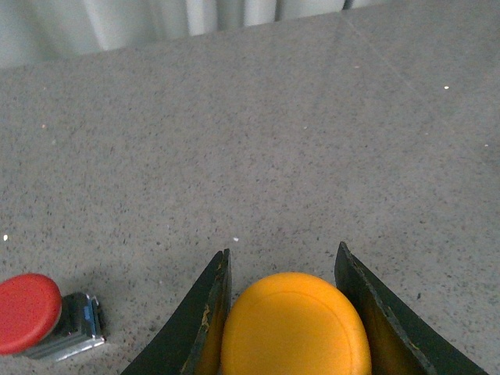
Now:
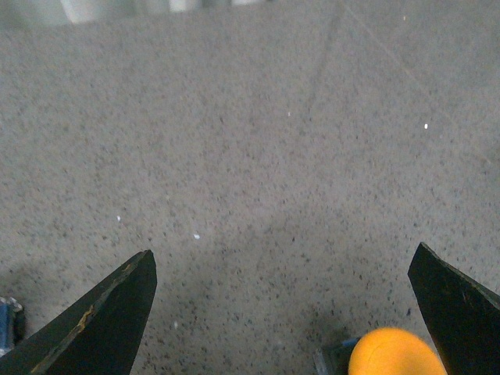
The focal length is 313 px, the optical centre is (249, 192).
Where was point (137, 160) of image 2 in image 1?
[178, 174]
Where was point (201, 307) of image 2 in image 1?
hidden
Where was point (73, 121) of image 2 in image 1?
[117, 142]
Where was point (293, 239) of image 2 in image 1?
[317, 238]
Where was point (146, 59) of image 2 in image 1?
[174, 82]
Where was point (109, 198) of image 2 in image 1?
[158, 209]
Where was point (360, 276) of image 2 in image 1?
[376, 268]
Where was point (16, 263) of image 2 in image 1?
[89, 267]
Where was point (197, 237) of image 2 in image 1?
[236, 239]
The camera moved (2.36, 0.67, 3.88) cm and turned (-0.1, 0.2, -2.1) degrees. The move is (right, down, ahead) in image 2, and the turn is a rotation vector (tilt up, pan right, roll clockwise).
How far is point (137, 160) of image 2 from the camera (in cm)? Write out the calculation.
In image 1: (178, 174)
Lens distortion: small
With the camera's turn undone = (178, 174) rotated by (0.1, -0.2, 2.1) degrees = (178, 171)
Shift in x = 178 - 137 = 41 px
Pixels from centre = 178 - 249 = -71 px
Depth = (focal length * move right - pixels from centre * move ahead) / shift = (313 * 2.36 - (-71) * 3.88) / 41 = (738.68 - (-275.48)) / 41 = 1014.16 / 41 = 24.7 cm
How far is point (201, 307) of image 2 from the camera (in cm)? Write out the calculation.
In image 1: hidden, so can't triangulate
Depth by eye ≈ 19.4 cm
